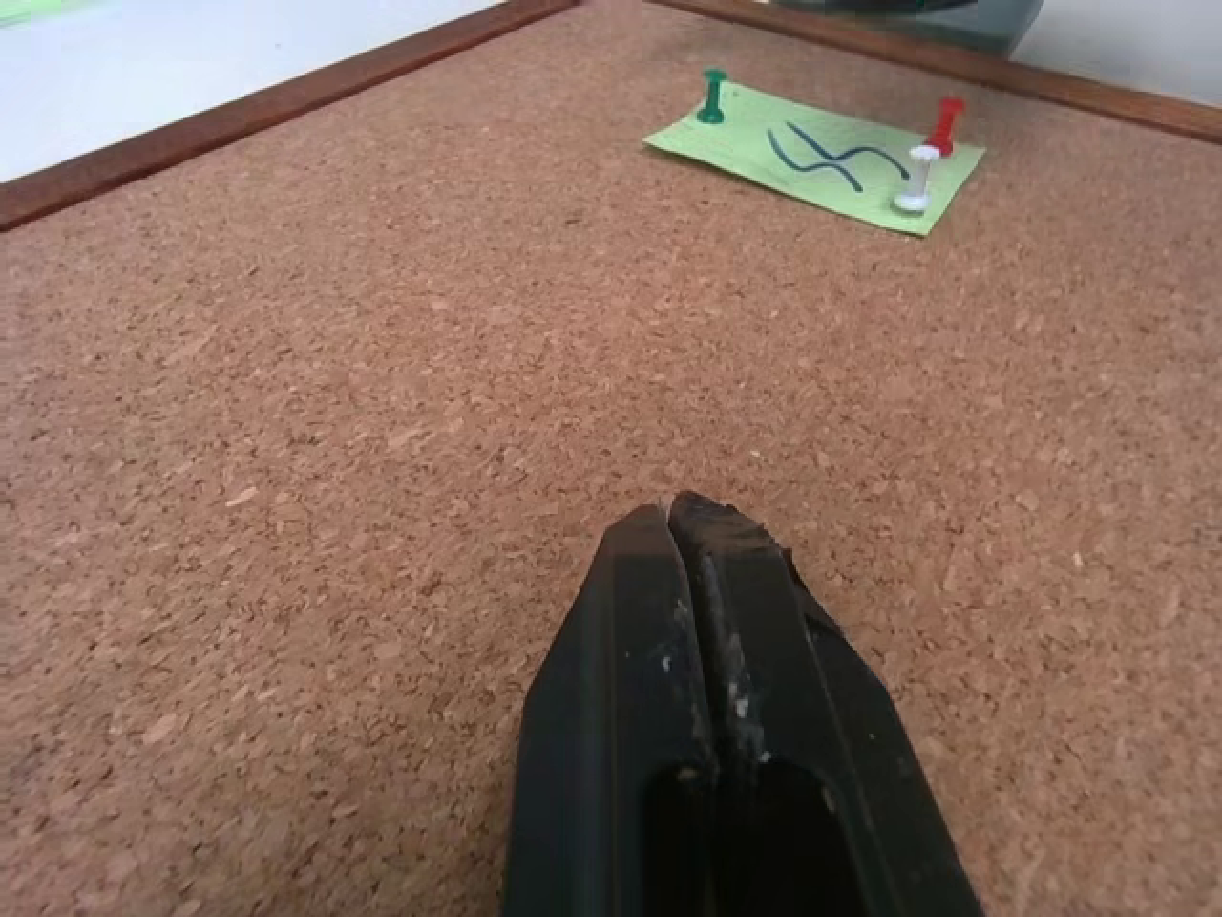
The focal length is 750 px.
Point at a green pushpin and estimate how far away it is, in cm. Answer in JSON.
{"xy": [713, 92], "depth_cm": 19.9}
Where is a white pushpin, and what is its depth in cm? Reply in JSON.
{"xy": [919, 176], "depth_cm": 16.6}
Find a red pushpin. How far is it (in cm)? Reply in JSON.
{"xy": [948, 125], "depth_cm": 18.7}
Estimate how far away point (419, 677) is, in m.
0.09
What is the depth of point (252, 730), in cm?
8.8
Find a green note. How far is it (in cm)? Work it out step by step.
Location: (816, 155)
Endpoints: (682, 116), (956, 194)
Span in pixels = sqrt((956 - 682)^2 + (194 - 116)^2) = 285 px
Real span: about 7.3 cm
Distance = focal length * real span / span in pixels = 750 * 7.3 / 285 = 19.2 cm
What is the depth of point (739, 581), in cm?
7.5
